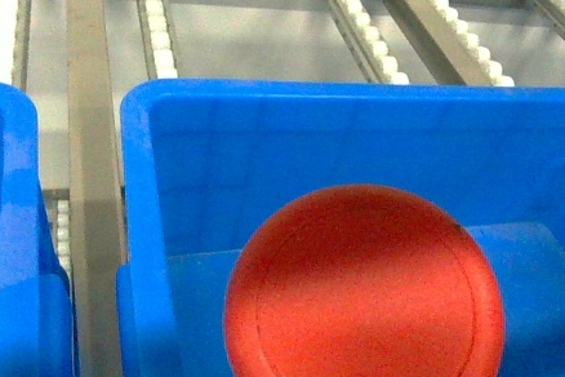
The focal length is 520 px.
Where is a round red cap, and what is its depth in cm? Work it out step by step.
Pixel: (365, 323)
Opposite edges: (223, 324), (505, 324)
Apparent span = 505 - 223 = 282 px
Physical span ≈ 3.6 cm
Distance = focal length * physical span / apparent span = 520 * 3.6 / 282 = 6.6 cm
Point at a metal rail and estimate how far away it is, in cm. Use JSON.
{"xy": [89, 244], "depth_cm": 40.3}
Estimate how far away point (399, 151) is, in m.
0.383
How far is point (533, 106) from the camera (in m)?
0.389
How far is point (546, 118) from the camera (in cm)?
40.5
